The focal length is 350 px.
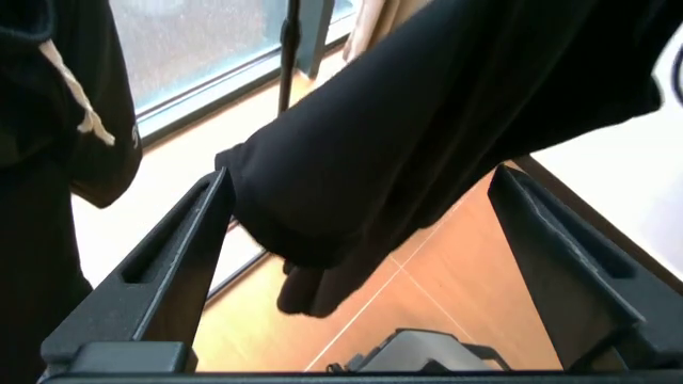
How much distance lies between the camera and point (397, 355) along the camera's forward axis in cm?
90.9

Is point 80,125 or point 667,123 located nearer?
point 80,125

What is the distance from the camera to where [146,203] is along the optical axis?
1.24 m

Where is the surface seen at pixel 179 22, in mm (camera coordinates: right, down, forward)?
(-526, -565, 1144)

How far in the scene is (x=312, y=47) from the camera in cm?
153.9

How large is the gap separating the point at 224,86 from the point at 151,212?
0.61 metres

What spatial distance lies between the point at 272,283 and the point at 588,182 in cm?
135.7

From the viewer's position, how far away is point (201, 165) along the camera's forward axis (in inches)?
52.93

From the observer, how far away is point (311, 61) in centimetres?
159.5

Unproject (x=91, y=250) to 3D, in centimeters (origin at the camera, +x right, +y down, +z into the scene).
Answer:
(-81.5, 18.9, 113.5)

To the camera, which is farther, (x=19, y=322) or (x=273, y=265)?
(x=273, y=265)

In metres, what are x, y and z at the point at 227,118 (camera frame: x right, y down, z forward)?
(-0.469, -0.314, 1.472)

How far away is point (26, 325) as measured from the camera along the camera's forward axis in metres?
0.35

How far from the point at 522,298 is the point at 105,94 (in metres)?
1.43

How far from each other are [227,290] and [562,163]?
1465mm

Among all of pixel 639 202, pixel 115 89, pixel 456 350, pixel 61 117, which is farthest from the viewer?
pixel 639 202

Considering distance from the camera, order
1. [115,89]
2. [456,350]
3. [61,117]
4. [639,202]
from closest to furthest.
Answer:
1. [61,117]
2. [115,89]
3. [456,350]
4. [639,202]

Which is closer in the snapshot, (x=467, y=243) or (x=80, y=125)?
(x=80, y=125)

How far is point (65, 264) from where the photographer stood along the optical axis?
0.41 metres

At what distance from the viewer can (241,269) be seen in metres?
1.16

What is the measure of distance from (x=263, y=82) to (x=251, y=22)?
0.28m

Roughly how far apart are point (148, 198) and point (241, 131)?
445 mm

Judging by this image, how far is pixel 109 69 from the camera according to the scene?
0.46 metres
